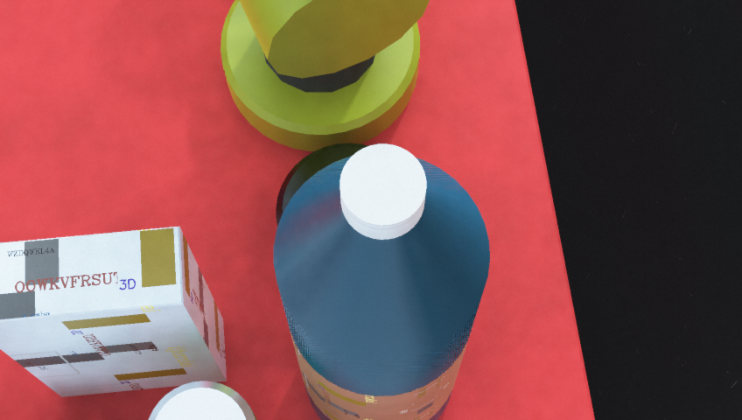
- Is the separation between the surface at (520,369) and the camera under 1000 mm?
A) No
B) Yes
- B) Yes
- Say the depth of the bottle at (381,283).
A) 451 mm
B) 1312 mm
C) 919 mm
D) 644 mm
- A) 451 mm
- From the camera, how far is the box at (109,312)?
A) 1102 mm
B) 1560 mm
C) 550 mm
D) 778 mm
- C) 550 mm
- Distance of the surface at (276,99) from the lens?
A) 470 mm
B) 733 mm
C) 301 mm
- B) 733 mm
- Quick one: the surface at (486,260) nearer the lens than the surface at (366,31)?
A) No
B) Yes
- B) Yes
- The box at (109,312) to the bottle at (381,283), how far?
A) 22 mm
B) 42 mm
C) 158 mm
D) 82 mm
- C) 158 mm
- Who's farther from the camera here, the surface at (402,233) or the surface at (4,402)?
A) the surface at (402,233)
B) the surface at (4,402)
- B) the surface at (4,402)
